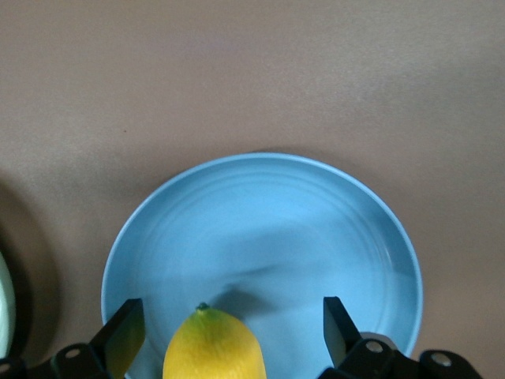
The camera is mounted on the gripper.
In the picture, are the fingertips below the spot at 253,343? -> No.
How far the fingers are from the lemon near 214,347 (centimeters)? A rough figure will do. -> 3 centimeters in a straight line.
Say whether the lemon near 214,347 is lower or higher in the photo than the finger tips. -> The lemon near 214,347 is lower in the photo.
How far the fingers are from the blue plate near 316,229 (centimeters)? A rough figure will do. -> 7 centimeters in a straight line.
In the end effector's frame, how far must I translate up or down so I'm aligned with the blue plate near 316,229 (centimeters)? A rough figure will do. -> Move the gripper 3 centimeters up.
